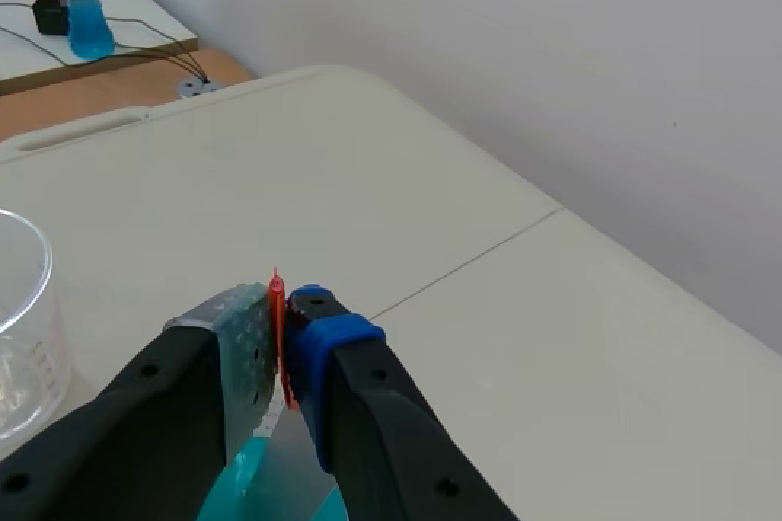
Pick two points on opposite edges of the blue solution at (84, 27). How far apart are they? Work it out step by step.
Physical size ≈ 5.7 cm
Edges: (70, 27), (108, 27)
Size in pixels = 108 − 70 = 38 px
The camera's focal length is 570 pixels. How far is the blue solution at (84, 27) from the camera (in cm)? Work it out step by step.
Depth = focal length × physical size ÷ size in pixels = 570 × 5.7 ÷ 38 = 85.5 cm
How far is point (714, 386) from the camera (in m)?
0.35
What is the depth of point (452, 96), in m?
0.65
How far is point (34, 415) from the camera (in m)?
0.27
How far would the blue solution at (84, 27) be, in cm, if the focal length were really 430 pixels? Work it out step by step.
Depth = focal length × physical size ÷ size in pixels = 430 × 5.7 ÷ 38 = 64.5 cm
